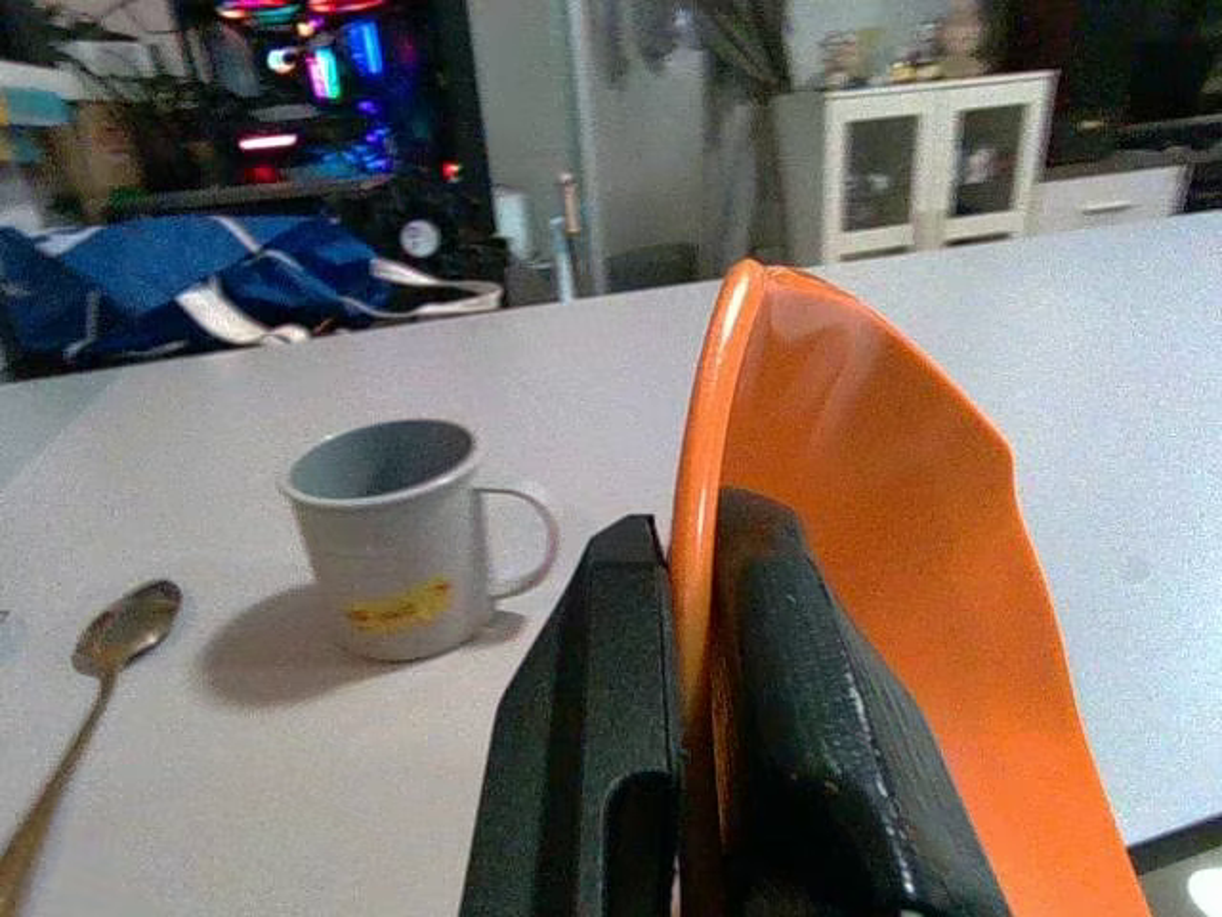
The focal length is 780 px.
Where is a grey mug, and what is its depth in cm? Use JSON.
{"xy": [398, 533], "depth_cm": 28.7}
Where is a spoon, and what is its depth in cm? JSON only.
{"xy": [130, 627], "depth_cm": 33.8}
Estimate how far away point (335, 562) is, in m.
0.292
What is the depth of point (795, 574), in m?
0.072
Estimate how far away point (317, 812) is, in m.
0.247
